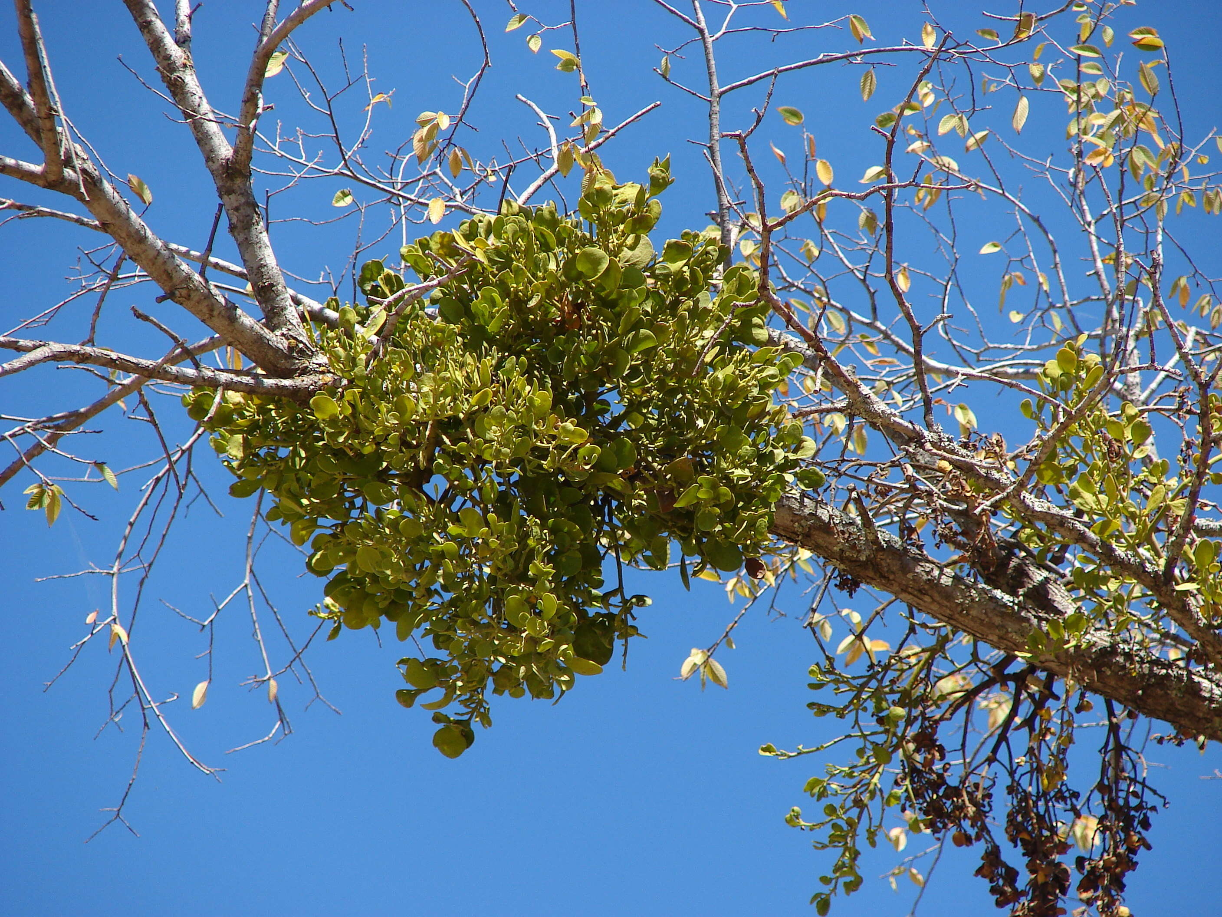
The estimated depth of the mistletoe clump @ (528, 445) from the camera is 96.3 centimeters.
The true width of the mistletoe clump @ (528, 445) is 42.0 centimeters.
